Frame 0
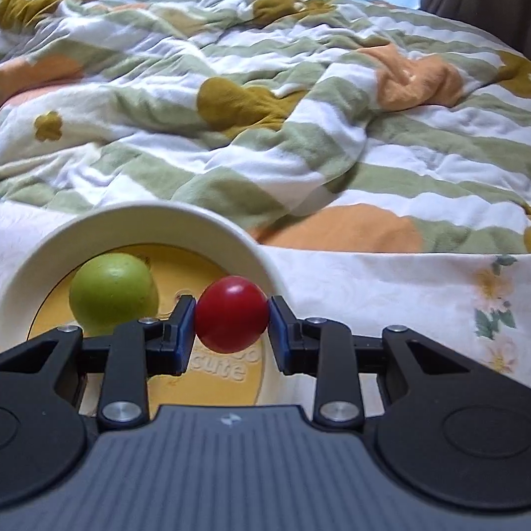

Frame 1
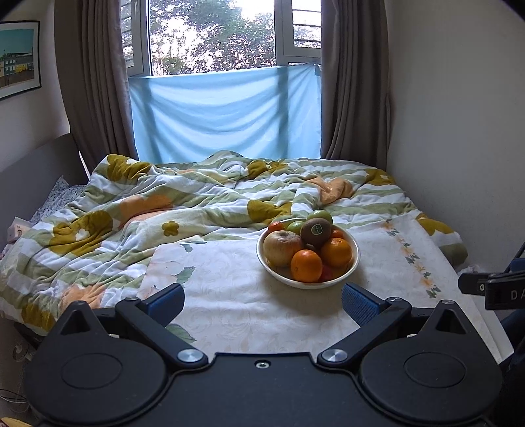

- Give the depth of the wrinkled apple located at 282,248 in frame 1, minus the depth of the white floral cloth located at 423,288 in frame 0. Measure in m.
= 0.184
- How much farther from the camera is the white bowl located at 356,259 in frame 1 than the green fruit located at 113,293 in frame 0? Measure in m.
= 0.229
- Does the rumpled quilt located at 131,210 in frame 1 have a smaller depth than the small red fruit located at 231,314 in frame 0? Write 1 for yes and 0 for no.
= 0
